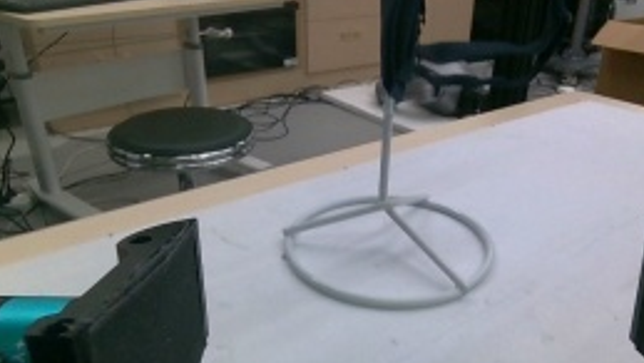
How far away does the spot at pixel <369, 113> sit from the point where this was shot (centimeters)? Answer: 260.9 cm
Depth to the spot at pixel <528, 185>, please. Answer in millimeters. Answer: 441 mm
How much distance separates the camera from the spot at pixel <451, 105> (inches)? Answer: 100.2 in
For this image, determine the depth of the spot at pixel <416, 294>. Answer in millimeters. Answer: 304 mm
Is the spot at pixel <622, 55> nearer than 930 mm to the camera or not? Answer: no
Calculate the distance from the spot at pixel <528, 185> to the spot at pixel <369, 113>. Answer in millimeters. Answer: 2193 mm
